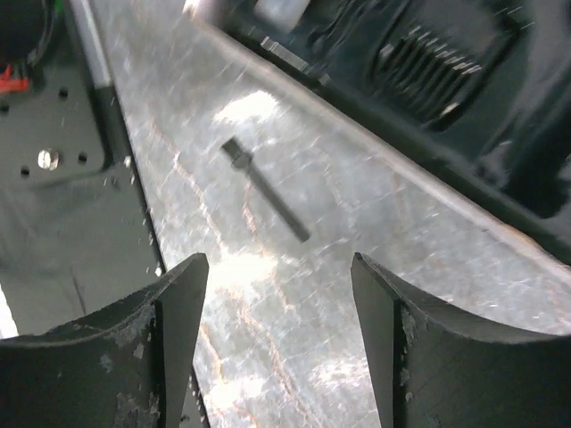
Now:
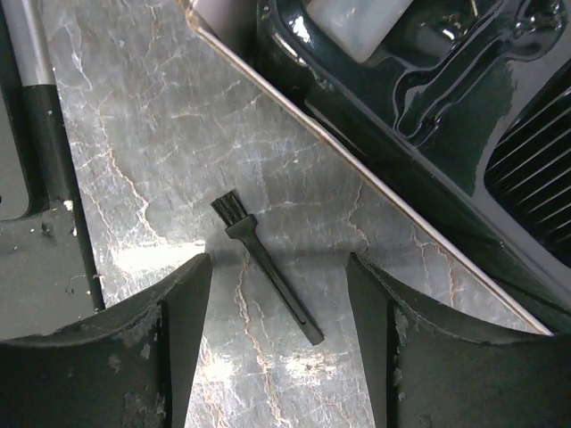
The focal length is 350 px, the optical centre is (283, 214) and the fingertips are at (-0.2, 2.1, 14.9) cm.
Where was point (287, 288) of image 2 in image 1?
[279, 202]
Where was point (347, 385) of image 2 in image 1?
[332, 273]
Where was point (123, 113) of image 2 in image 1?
[158, 95]
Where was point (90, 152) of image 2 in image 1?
[140, 121]
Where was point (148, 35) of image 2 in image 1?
[170, 43]
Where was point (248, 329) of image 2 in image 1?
[256, 236]
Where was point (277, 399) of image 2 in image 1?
[283, 289]
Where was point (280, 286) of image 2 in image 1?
[274, 202]
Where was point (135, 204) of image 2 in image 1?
[171, 154]
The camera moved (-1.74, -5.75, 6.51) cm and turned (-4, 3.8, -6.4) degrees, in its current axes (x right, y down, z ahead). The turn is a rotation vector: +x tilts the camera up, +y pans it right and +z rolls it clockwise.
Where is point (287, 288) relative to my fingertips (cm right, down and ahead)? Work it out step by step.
In image 1: (279, 202)
Lens distortion: small
Without the rotation = (279, 202) rotated by (4, -3.8, 6.4) degrees = (258, 176)
Parallax in y = 176 - 288 = -112 px
Pixels from centre = 176 - 214 = -38 px
Depth = (focal length * move down - pixels from centre * move ahead) / parallax = (350 * (-5.75) - (-38) * 6.51) / (-112) = (-2012.5 - (-247.38)) / (-112) = -1765.12 / (-112) = 15.8 cm
Right of the camera = (x - centre x) * depth / focal length = (287 - 283) * 15.8 / 350 = 0.2 cm
Down from the camera = (y - centre y) * depth / focal length = (288 - 214) * 15.8 / 350 = 3.3 cm
From the fingertips = (right, down, depth) - fingertips = (0.2, 3.3, 15.8) - (-0.2, 2.1, 14.9) = (0.4, 1.2, 0.9) cm
Would closing now pinch that exact spot? maybe
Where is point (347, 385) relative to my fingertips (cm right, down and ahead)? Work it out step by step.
In image 1: (332, 273)
Lens distortion: small
Without the rotation = (332, 273) rotated by (4, -3.8, 6.4) degrees = (303, 252)
Parallax in y = 252 - 385 = -133 px
Pixels from centre = 252 - 214 = 38 px
Depth = (focal length * move down - pixels from centre * move ahead) / parallax = (350 * (-5.75) - 38 * 6.51) / (-133) = (-2012.5 - 247.38) / (-133) = -2259.88 / (-133) = 17.0 cm
Right of the camera = (x - centre x) * depth / focal length = (347 - 283) * 17.0 / 350 = 3.1 cm
Down from the camera = (y - centre y) * depth / focal length = (385 - 214) * 17.0 / 350 = 8.3 cm
From the fingertips = (right, down, depth) - fingertips = (3.1, 8.3, 17.0) - (-0.2, 2.1, 14.9) = (3.3, 6.2, 2.1) cm
Would closing now pinch that exact spot? no
